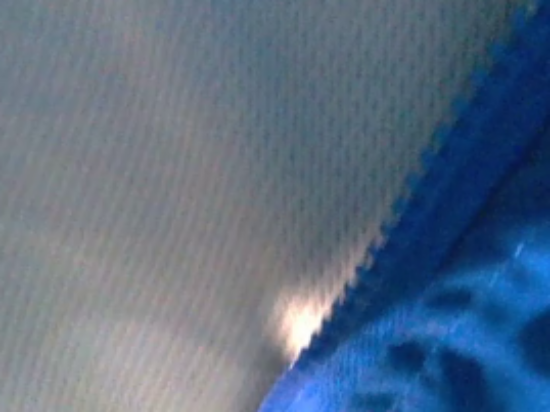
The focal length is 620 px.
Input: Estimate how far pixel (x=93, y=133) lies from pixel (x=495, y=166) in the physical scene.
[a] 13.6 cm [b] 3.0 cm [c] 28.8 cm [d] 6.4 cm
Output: [d] 6.4 cm
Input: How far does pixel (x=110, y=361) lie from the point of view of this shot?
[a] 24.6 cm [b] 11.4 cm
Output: [b] 11.4 cm
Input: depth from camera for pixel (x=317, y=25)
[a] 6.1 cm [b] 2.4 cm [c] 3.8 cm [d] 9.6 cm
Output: [d] 9.6 cm
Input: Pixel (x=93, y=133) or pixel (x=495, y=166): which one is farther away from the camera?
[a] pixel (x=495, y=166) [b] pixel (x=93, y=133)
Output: [b] pixel (x=93, y=133)
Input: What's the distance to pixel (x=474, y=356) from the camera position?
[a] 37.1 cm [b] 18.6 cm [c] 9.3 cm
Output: [c] 9.3 cm
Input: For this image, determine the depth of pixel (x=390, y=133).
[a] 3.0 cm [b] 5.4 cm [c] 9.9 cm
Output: [c] 9.9 cm
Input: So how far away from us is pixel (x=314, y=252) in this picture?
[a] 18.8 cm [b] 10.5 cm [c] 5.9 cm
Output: [b] 10.5 cm
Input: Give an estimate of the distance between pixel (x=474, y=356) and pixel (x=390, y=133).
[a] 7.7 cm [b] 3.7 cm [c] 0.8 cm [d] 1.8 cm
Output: [b] 3.7 cm
